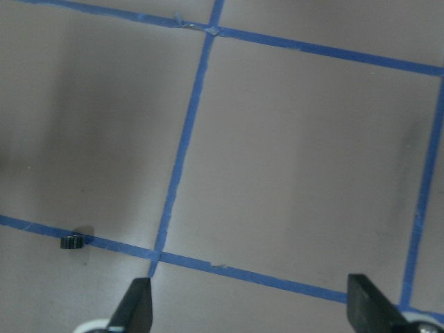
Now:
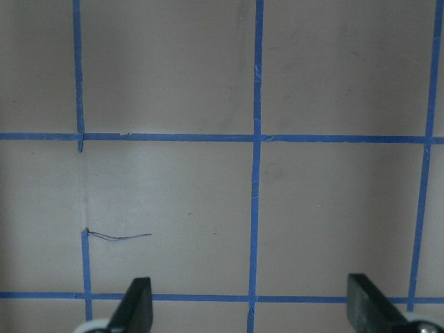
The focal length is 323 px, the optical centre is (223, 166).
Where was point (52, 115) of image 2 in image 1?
[126, 218]
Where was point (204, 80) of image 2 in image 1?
[342, 214]
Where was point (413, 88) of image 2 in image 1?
out of view
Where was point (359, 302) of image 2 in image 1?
on the gripper
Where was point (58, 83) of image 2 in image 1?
[146, 179]
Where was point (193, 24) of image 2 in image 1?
[342, 140]
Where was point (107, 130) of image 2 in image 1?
[195, 254]
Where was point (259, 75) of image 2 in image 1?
[420, 223]
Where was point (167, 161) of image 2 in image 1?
[268, 315]
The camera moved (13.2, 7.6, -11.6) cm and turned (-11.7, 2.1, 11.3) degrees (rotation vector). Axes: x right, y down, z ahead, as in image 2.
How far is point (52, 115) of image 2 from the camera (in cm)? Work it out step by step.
Match in image 1: (126, 218)
Lens distortion: small
With the camera's turn undone = (126, 218) rotated by (11.7, -2.1, -11.3) degrees = (120, 171)
Disparity in x = 120 - 52 = 68 px
Pixels from centre = 120 - 223 = -103 px
Depth = (focal length × move right - pixels from centre × move ahead) / disparity = (323 × 13.2 - (-103) × (-11.6)) / 68 = (4263.6 - 1194.8) / 68 = 3068.8 / 68 = 45.1 cm
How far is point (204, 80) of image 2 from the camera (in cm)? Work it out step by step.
Match in image 1: (342, 214)
Lens distortion: small
With the camera's turn undone = (342, 214) rotated by (11.7, -2.1, -11.3) degrees = (329, 125)
Disparity in x = 329 - 204 = 125 px
Pixels from centre = 329 - 223 = 106 px
Depth = (focal length × move right - pixels from centre × move ahead) / disparity = (323 × 13.2 - 106 × (-11.6)) / 125 = (4263.6 - (-1229.6)) / 125 = 5493.2 / 125 = 43.9 cm
